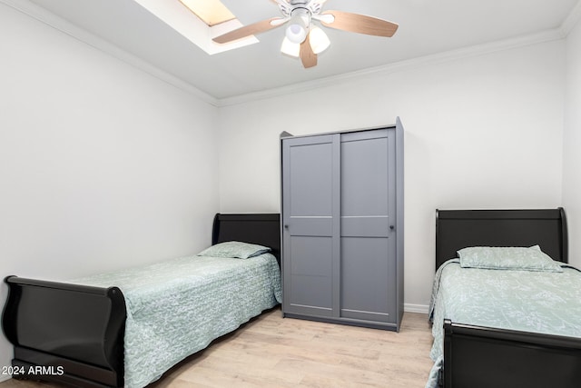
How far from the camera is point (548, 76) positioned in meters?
2.79

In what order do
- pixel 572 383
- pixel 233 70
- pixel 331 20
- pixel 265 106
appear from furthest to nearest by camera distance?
pixel 265 106 → pixel 233 70 → pixel 331 20 → pixel 572 383

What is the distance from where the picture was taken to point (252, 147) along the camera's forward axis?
13.3 ft

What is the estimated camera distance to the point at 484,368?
123 cm

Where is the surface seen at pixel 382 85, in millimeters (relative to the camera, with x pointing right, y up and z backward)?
(999, 1171, -3393)

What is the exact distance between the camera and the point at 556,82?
9.09ft

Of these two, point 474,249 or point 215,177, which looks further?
point 215,177

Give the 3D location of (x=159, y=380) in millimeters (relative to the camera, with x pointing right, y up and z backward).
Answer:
(-874, -1239, -2084)

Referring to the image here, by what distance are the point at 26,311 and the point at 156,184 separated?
1529 mm

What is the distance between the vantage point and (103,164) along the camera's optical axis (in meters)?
2.69

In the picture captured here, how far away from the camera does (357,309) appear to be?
2.95m

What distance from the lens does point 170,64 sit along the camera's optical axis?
3188 millimetres

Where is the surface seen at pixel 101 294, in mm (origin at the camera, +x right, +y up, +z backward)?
(-1052, -560, -1739)

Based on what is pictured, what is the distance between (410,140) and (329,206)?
112cm

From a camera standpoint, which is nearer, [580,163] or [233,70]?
[580,163]

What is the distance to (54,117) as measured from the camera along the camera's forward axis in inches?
92.2

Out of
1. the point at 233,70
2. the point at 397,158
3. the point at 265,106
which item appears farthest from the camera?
the point at 265,106

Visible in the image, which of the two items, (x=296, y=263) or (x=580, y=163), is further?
(x=296, y=263)

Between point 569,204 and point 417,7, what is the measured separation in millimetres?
2026

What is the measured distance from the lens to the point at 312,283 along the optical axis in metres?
3.13

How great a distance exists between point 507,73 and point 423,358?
263cm

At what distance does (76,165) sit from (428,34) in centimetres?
314

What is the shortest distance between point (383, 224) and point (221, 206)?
2243 mm
